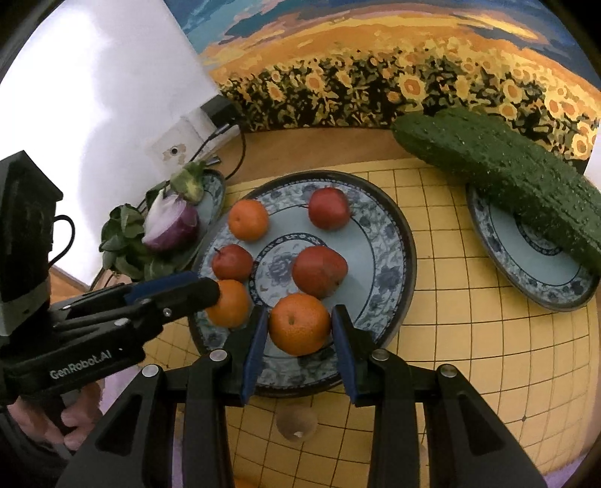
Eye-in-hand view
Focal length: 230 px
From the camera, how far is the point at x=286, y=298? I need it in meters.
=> 0.122 m or so.
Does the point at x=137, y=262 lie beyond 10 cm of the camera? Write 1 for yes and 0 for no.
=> 1
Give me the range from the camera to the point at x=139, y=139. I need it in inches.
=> The camera is 10.8 in from the point at x=139, y=139.
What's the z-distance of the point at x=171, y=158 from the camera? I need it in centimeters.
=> The camera is 32.2 cm from the point at x=171, y=158.
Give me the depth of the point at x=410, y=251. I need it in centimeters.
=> That's 12.5 cm.
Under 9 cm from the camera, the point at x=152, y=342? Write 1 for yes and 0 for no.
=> 0
